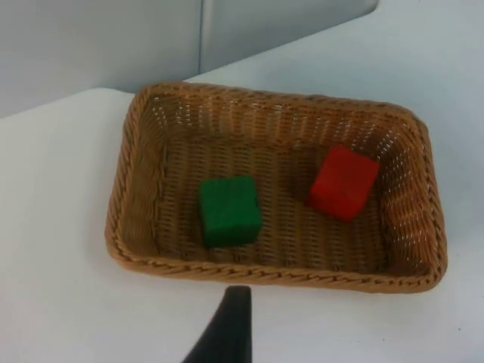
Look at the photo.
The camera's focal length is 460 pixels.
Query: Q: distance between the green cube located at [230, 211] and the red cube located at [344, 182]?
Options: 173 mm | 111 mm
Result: 111 mm
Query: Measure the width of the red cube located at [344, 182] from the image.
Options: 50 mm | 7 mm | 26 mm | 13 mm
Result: 50 mm
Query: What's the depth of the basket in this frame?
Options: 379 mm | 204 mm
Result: 379 mm
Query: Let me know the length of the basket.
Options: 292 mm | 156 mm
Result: 292 mm
